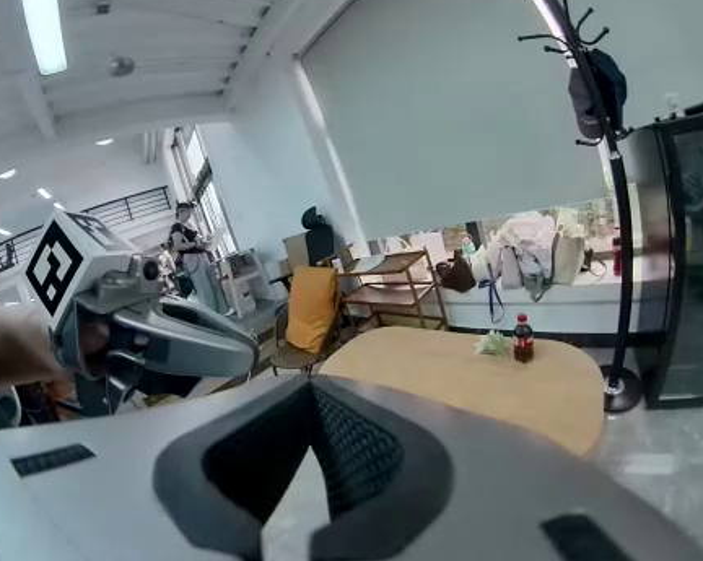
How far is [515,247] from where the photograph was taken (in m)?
1.225

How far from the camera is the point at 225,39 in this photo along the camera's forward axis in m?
1.389

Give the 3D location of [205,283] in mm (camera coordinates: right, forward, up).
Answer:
(-1854, 2804, -70)

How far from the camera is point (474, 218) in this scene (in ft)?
4.892

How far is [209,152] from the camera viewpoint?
3.090 metres

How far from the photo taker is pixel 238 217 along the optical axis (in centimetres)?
324.7

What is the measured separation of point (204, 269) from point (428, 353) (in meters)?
2.887

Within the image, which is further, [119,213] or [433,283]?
[119,213]

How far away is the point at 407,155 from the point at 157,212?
5538mm

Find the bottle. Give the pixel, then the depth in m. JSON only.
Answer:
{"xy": [521, 340], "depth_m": 0.700}

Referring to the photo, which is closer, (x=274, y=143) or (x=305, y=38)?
(x=305, y=38)

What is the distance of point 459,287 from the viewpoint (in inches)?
59.63

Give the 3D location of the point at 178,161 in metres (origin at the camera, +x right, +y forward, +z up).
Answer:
(-3.696, 4.104, 2.543)

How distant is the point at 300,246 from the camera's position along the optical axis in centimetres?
242.2

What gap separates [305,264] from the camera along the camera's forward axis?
246.8cm

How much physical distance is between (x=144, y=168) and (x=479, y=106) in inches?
249.90

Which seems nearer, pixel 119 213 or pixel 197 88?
pixel 197 88

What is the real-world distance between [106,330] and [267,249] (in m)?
3.057
